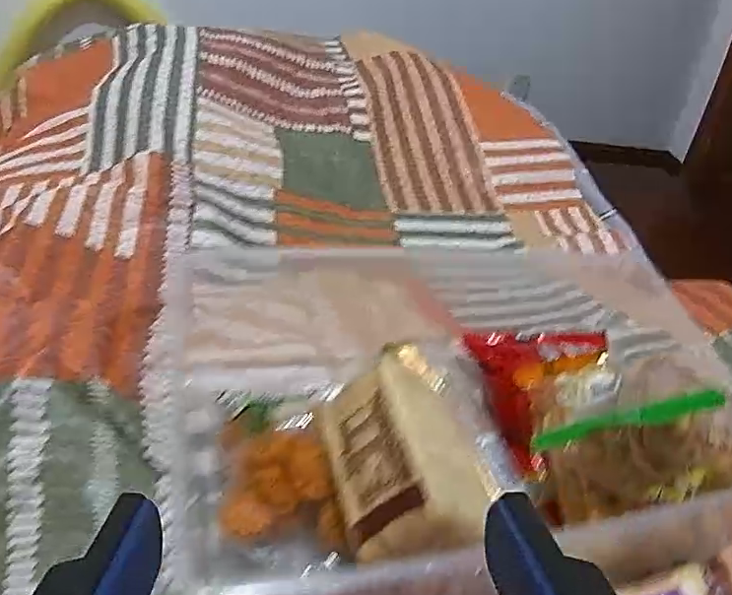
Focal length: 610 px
Query: which is nearer, the spot at pixel (36, 37) or the spot at pixel (147, 346)
Result: I'd say the spot at pixel (147, 346).
Query: Estimate the true distance between the spot at pixel (39, 376) and the spot at pixel (276, 313). Give it in centimetres. Roughly is fine.
Result: Roughly 15 cm in a straight line.
Query: How far does the spot at pixel (584, 367) sit from the spot at pixel (651, 555)? Give it in centimetres. Roughly is fine.
Result: They're about 9 cm apart.
Query: Which would the camera see as farther away: the spot at pixel (468, 180) or the spot at pixel (39, 376)?
Result: The spot at pixel (468, 180), I'd say.
Query: Find the distance between the spot at pixel (584, 367) and the camera. Give it in centimetres. Roughly is fine.
Result: Estimated at 25 cm.
